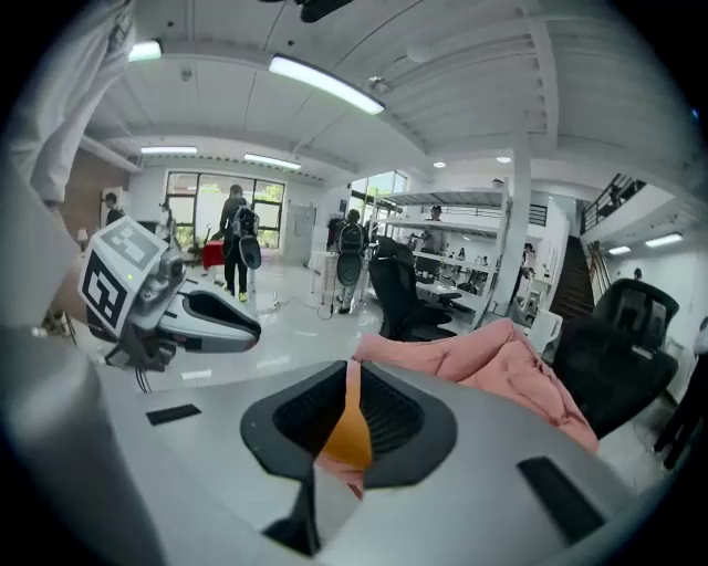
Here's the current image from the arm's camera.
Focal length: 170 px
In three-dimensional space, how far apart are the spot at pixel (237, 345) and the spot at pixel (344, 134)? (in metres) ~3.496 metres
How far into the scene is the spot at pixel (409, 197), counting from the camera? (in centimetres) ~242.3 centimetres
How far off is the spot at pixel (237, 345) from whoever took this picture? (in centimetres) ~14.9 centimetres
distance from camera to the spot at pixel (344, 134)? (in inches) ~94.6 inches
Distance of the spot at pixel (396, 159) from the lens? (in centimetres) ~292.4 centimetres
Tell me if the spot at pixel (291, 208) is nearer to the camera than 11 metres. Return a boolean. true
